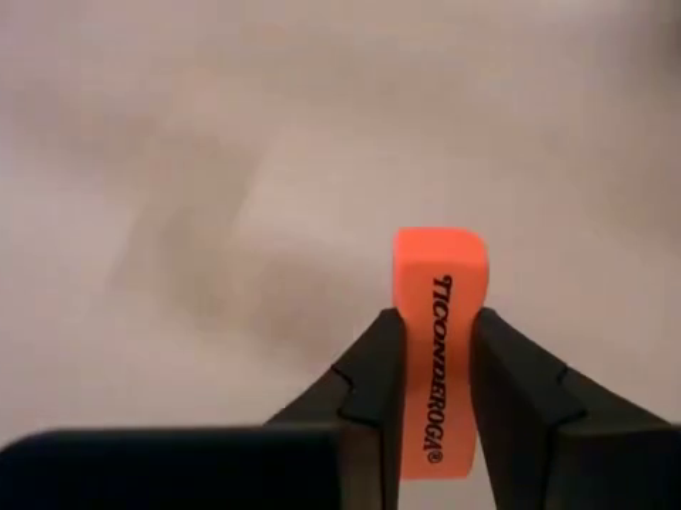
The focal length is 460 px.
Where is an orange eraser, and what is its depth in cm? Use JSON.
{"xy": [441, 271], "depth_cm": 9.4}
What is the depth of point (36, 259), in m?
0.207
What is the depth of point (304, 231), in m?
0.202
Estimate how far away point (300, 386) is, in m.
0.191
